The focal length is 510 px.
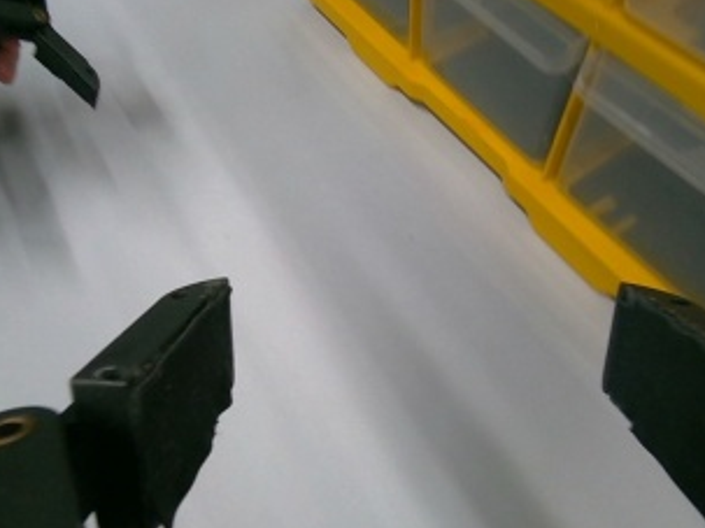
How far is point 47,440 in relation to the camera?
0.060 m

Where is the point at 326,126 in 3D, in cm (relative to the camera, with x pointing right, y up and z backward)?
(-1.6, 8.9, -32.8)

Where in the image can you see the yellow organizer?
[599, 131]

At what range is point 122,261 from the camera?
0.942 feet

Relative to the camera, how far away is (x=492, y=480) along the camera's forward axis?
0.216 meters

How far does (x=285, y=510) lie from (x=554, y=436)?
0.123m

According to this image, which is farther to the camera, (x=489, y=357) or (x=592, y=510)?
(x=489, y=357)

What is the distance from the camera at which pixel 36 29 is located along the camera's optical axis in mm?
276

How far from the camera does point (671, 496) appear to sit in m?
0.207

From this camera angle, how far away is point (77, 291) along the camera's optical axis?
27.9 cm

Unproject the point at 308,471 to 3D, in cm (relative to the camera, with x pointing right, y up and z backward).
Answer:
(-1.9, -9.2, -22.3)

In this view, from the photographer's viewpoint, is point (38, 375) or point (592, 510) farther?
point (38, 375)

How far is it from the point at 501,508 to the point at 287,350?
0.121 meters

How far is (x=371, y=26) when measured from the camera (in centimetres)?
33.4

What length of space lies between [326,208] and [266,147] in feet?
0.208

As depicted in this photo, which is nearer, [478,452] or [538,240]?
[478,452]

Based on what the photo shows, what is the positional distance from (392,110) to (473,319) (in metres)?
0.154

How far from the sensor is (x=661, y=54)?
16.9cm
